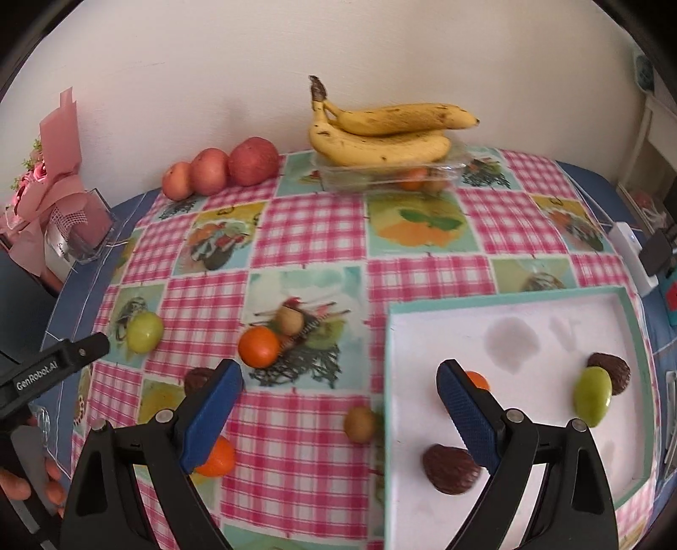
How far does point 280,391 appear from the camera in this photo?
0.652 ft

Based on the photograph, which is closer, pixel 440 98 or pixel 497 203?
pixel 497 203

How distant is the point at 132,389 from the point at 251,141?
36.6 centimetres

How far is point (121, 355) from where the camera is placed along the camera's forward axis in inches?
9.28

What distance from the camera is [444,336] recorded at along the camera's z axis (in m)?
0.197

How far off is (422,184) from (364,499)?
0.324 metres

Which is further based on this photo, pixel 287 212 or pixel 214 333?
pixel 287 212

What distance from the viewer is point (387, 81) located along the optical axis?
28.6 centimetres

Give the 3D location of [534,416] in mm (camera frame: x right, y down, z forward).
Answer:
(160, 103, 147)

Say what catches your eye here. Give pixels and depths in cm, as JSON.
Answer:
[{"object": "bananas", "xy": [381, 136], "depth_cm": 27.8}]

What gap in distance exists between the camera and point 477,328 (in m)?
0.196

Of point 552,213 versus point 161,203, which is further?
point 161,203

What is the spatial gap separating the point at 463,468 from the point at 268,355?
16.5cm

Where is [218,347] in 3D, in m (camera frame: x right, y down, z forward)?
(-0.114, 0.054, 0.227)

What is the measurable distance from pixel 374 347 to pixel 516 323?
13.2 centimetres

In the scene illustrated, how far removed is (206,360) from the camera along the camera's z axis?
0.727ft

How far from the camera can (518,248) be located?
0.225 m

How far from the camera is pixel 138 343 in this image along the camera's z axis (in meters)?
0.210
